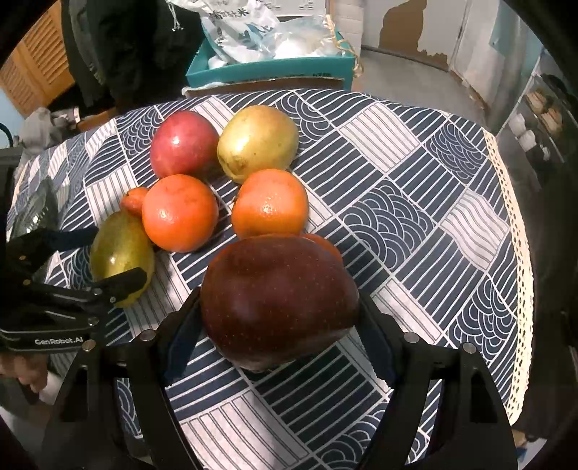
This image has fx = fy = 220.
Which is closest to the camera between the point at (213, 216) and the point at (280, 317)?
point at (280, 317)
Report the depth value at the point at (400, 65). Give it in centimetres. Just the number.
93.0
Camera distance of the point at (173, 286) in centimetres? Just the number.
18.2
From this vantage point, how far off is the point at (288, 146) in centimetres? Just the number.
17.4
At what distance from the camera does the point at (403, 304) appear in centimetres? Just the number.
15.6
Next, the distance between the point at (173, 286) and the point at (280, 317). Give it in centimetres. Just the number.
14.6
